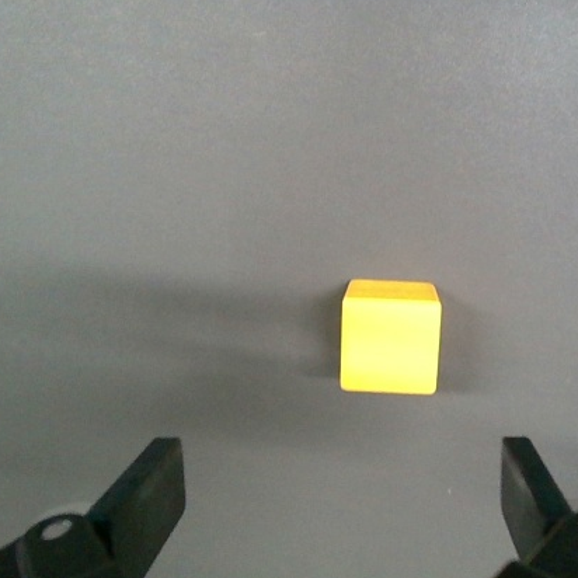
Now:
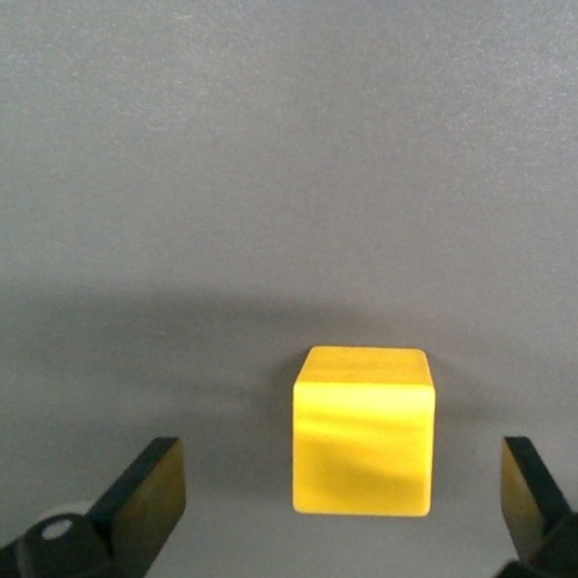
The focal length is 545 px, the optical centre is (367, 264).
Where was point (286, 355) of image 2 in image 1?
[330, 286]
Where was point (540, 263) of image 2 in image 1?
[520, 220]
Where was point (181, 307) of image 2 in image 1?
[254, 250]
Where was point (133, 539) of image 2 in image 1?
on the gripper
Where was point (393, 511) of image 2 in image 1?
[410, 389]
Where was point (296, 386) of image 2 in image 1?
[344, 300]
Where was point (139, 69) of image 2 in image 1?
[225, 72]
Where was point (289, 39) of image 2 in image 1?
[337, 51]
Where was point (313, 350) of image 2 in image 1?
[352, 281]
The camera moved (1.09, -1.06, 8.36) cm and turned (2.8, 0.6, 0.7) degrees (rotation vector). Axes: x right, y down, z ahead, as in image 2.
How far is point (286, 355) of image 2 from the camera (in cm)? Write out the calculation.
In image 1: (330, 286)
Lens distortion: small
With the camera's turn undone = (330, 286) rotated by (-2.8, -0.6, -0.7) degrees = (325, 313)
Disparity in y = 313 - 355 = -42 px
Pixels from centre = 313 - 264 = 49 px
Depth = (focal length · move down - pixels from centre · move ahead) / disparity = (545 · (-1.06) - 49 · 8.36) / (-42) = (-577.7 - 409.64) / (-42) = -987.34 / (-42) = 23.5 cm
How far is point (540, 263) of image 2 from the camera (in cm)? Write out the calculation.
In image 1: (520, 220)
Lens distortion: small
With the camera's turn undone = (520, 220) rotated by (-2.8, -0.6, -0.7) degrees = (513, 245)
Disparity in x = 513 - 540 = -27 px
Pixels from centre = 513 - 367 = 146 px
Depth = (focal length · move right - pixels from centre · move ahead) / disparity = (545 · 1.09 - 146 · 8.36) / (-27) = (594.05 - 1220.56) / (-27) = -626.51 / (-27) = 23.2 cm
